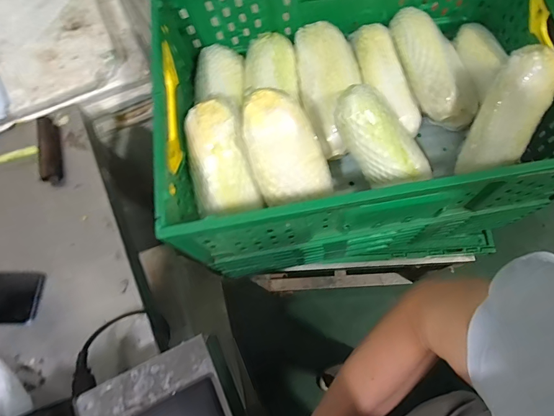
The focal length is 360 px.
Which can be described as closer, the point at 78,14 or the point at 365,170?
the point at 365,170

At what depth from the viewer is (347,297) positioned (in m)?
1.266

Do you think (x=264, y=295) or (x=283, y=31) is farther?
(x=264, y=295)

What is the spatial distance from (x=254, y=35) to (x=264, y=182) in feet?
1.022

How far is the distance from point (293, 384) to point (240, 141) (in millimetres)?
950

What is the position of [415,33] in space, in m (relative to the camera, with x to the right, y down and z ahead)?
(0.236, -0.297, 0.577)

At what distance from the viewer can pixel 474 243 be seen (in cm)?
73.0

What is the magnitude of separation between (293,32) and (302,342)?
97.7 cm

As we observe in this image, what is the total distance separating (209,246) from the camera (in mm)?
549

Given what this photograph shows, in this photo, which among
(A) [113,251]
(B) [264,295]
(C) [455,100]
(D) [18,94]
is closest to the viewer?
(C) [455,100]

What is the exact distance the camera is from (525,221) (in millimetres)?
1271

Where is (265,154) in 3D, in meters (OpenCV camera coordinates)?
(-0.013, -0.074, 0.502)

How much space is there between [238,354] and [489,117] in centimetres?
90.0

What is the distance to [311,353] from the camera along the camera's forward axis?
124.5 centimetres

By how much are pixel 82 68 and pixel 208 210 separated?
39.8cm

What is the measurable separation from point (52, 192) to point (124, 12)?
1.358 ft

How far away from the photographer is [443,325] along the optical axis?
280 mm

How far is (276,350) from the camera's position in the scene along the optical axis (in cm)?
121.9

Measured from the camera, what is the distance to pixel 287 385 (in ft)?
3.927

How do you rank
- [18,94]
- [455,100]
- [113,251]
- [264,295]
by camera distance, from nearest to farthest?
[455,100], [113,251], [18,94], [264,295]

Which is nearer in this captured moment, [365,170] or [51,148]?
[365,170]

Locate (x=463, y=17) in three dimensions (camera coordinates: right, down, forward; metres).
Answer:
(0.363, -0.370, 0.644)

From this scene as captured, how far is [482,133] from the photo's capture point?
0.496 metres
